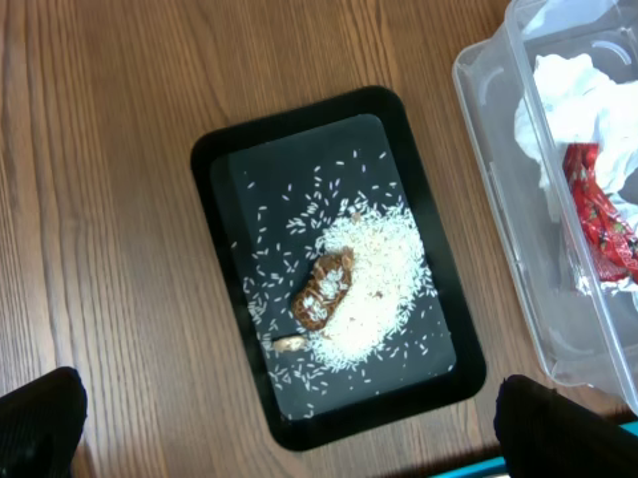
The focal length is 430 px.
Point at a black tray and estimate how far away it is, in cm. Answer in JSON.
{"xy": [262, 154], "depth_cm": 39.6}
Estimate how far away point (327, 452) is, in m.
0.385
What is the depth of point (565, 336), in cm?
38.7
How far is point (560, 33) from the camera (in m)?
0.388
